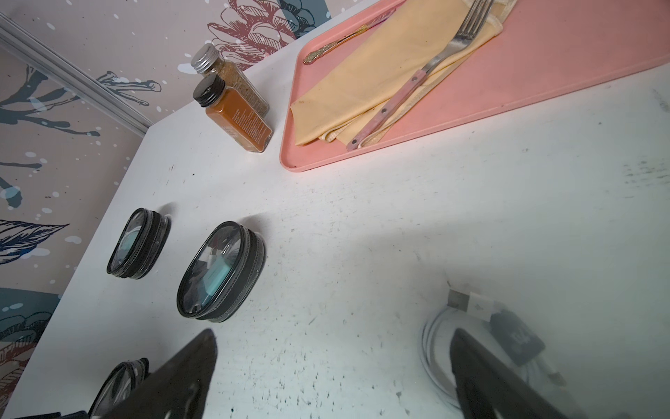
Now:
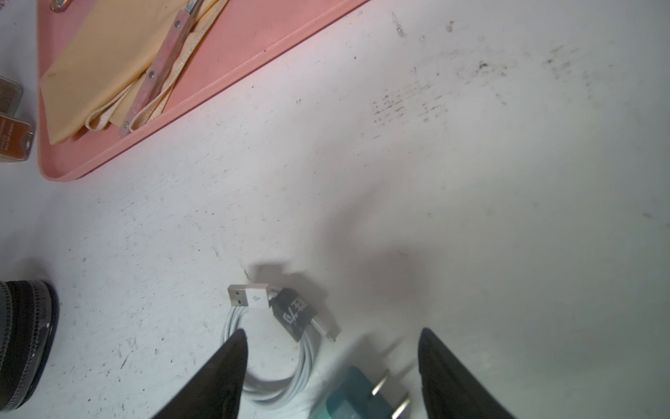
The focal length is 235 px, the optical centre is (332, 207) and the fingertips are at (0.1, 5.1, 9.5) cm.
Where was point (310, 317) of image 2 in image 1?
[539, 349]
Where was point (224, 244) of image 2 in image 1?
[427, 252]
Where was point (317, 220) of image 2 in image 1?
[541, 257]
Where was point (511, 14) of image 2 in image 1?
out of view
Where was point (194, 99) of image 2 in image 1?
[416, 134]
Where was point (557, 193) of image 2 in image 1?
out of view
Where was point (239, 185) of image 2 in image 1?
[450, 207]
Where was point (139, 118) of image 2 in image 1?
[366, 140]
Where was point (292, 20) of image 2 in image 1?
[526, 86]
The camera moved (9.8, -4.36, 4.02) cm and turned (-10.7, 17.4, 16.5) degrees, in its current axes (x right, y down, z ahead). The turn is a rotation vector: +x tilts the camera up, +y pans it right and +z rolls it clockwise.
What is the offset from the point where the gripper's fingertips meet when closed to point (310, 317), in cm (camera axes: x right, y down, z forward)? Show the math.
In image 1: (539, 349)
Lens distortion: small
Without the rotation = (539, 349) rotated by (10.7, -17.4, -16.5) degrees = (446, 236)
Parallax in x = 446 - 310 = 136 px
Pixels from centre = 446 - 332 = 114 px
Depth = (focal length · move right - pixels from centre · move ahead) / parallax = (235 · 9.8 - 114 · 4.02) / 136 = (2303 - 458.28) / 136 = 1844.72 / 136 = 13.6 cm
Right of the camera ≈ -1.3 cm
Down from the camera ≈ 5.9 cm
From the fingertips = (right, down, depth) - fingertips = (-1.3, 5.9, 13.6) - (0.1, 5.1, 9.5) = (-1.4, 0.8, 4.1) cm
Between the fingers? no
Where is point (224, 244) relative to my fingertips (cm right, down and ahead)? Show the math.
In image 1: (427, 252)
Lens distortion: small
Without the rotation = (427, 252) rotated by (10.7, -17.4, -16.5) degrees = (353, 190)
Parallax in x = 353 - 224 = 129 px
Pixels from centre = 353 - 332 = 21 px
Depth = (focal length · move right - pixels from centre · move ahead) / parallax = (235 · 9.8 - 21 · 4.02) / 129 = (2303 - 84.42) / 129 = 2218.58 / 129 = 17.2 cm
Right of the camera = (x - centre x) · depth / focal length = (224 - 332) · 17.2 / 235 = -7.9 cm
Down from the camera = (y - centre y) · depth / focal length = (244 - 207) · 17.2 / 235 = 2.7 cm
From the fingertips = (right, down, depth) - fingertips = (-7.9, 2.7, 17.2) - (0.1, 5.1, 9.5) = (-8.0, -2.4, 7.7) cm
Between the fingers? no
